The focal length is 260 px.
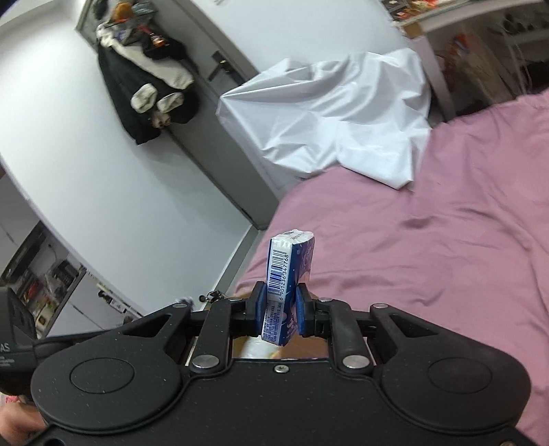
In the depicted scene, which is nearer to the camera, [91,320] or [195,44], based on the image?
[195,44]

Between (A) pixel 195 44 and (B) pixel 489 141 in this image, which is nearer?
(B) pixel 489 141

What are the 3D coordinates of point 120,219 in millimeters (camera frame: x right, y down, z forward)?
(-869, -38, 1181)

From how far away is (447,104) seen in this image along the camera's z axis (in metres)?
0.552

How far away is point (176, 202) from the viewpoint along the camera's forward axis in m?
1.451

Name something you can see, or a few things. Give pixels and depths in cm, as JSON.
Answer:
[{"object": "blue tissue pack", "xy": [287, 274], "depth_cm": 12.7}]

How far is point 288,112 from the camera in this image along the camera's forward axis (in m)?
0.763

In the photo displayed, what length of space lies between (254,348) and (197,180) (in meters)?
1.427

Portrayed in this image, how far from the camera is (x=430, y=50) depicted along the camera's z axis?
0.386 m

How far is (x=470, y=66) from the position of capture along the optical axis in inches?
20.36

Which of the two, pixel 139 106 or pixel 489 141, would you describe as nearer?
pixel 489 141

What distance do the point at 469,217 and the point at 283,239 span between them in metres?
0.285

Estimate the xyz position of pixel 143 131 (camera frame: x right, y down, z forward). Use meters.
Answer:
(-0.777, -0.534, 1.219)

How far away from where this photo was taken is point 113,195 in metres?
1.164

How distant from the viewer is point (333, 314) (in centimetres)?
8.7

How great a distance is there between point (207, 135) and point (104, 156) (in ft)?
2.037

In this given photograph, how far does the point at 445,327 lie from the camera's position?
0.208 meters

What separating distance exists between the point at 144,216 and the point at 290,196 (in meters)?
0.990
